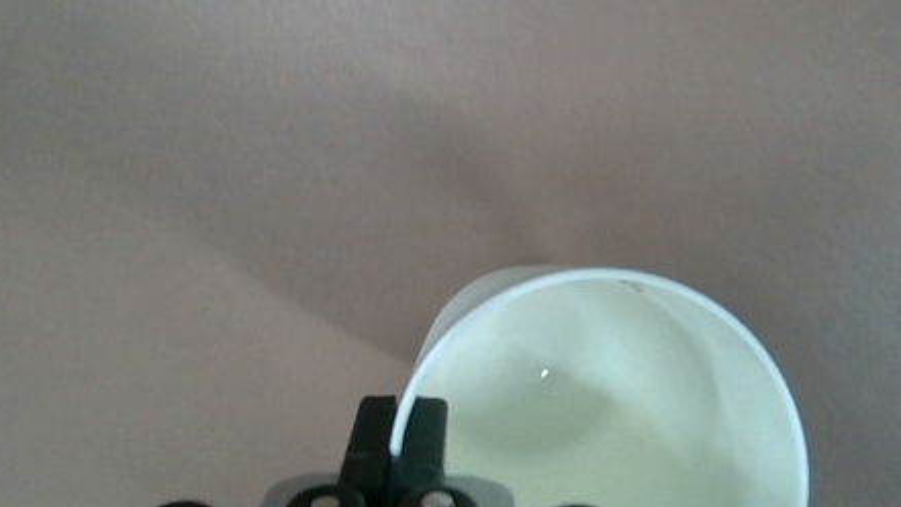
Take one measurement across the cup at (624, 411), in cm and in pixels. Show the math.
True size: about 7.5 cm
Opposite edges: (423, 347), (808, 470)
Size in pixels = sqrt((808 - 423)^2 + (470 - 347)^2) = 404 px
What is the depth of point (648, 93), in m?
0.238
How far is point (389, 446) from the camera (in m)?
0.142
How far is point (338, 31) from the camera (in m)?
0.245
